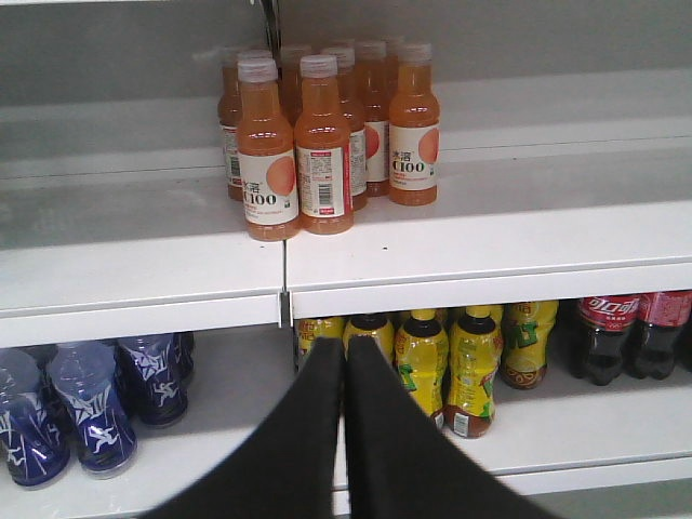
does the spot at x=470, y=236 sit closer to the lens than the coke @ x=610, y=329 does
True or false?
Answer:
true
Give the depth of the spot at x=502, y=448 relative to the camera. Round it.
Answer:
71 cm
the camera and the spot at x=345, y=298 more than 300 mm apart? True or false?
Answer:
true
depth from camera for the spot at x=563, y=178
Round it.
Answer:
77 cm
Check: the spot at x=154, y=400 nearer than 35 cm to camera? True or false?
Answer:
false
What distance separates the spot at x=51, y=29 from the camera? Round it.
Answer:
71 cm
